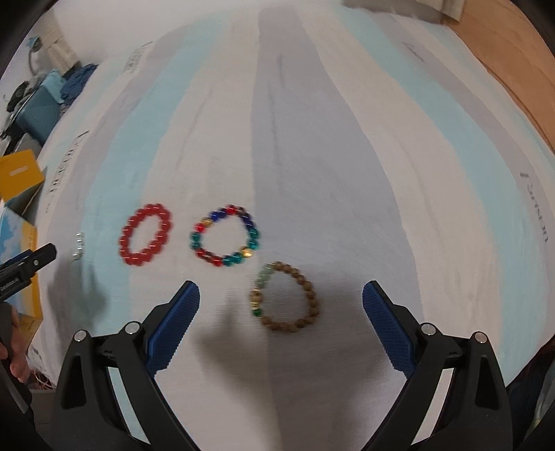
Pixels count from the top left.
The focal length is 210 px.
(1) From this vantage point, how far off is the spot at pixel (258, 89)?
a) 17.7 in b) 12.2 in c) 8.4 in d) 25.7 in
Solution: b
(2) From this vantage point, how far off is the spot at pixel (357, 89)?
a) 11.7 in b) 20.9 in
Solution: a
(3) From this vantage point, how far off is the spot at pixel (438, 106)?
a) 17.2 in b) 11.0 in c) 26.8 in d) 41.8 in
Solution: b
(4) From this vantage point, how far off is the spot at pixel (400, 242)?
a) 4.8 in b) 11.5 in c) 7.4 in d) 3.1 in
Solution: c
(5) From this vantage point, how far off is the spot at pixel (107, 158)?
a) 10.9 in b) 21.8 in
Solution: a
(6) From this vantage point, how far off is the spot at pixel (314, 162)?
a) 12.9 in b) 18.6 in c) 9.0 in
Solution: c
